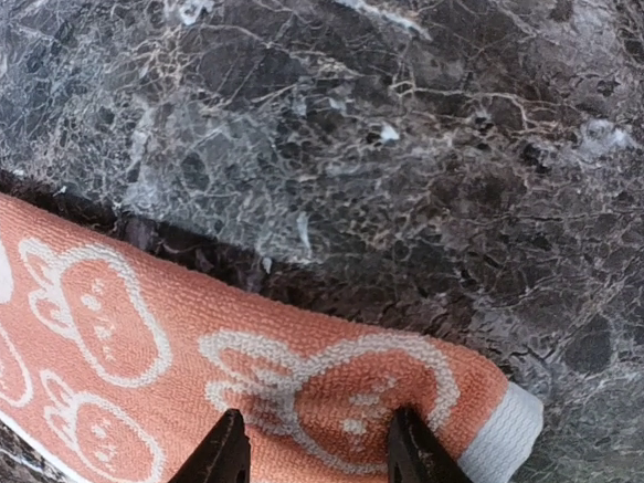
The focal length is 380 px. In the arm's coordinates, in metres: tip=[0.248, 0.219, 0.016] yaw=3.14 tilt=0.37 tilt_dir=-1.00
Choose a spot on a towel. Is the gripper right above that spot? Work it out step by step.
Towel: pixel (113, 350)
Going straight down, the gripper lands at: (321, 420)
Offset right in the picture ≈ -0.071 m
Offset up in the picture ≈ 0.012 m
Picture right, in the arm's axes = (cos(yaw), sin(yaw)) = (cos(3.14), sin(3.14)) = (-1.000, 0.002)
Picture up, in the arm's axes = (-sin(yaw), cos(yaw)) = (-0.002, -1.000)
Move = offset right × picture right + offset up × picture up = -0.071 × (-1.000, 0.002) + 0.012 × (-0.002, -1.000) = (0.071, -0.012) m
New position = tip + move = (0.248, 0.219) + (0.071, -0.012) = (0.319, 0.207) m
Length of the move = √(0.071² + (-0.012)²) = 0.072 m
Lined up (within 0.02 m)? 0.072 ≥ 0.02, so no
